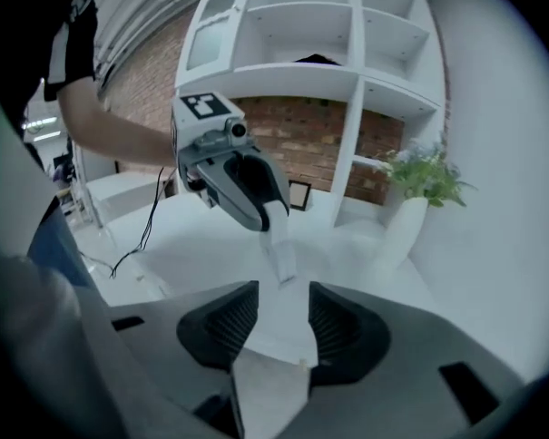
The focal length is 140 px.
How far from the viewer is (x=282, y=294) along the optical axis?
232 mm

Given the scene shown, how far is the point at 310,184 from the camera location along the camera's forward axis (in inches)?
24.51

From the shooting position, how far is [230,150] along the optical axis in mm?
153

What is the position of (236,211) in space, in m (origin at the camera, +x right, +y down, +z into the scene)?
(-0.036, -0.007, 0.126)

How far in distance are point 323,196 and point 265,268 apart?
1.530 feet

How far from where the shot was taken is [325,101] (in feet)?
1.629

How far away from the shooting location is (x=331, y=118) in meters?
0.524

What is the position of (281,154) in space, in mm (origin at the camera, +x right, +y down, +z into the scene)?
(36, -340, 672)

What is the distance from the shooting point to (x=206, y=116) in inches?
4.92

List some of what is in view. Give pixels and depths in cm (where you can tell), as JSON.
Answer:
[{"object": "white shelves", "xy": [350, 65]}, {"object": "brick wall", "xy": [305, 147], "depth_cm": 62.3}]

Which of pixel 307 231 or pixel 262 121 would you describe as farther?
pixel 262 121

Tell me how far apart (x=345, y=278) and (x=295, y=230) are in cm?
21.0

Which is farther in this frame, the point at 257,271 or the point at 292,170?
the point at 292,170

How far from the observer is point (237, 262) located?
0.291m

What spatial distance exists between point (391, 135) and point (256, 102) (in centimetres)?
70.2

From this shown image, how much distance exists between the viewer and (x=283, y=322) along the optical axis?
186 mm

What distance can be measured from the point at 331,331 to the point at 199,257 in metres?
0.300

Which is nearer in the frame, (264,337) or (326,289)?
(326,289)
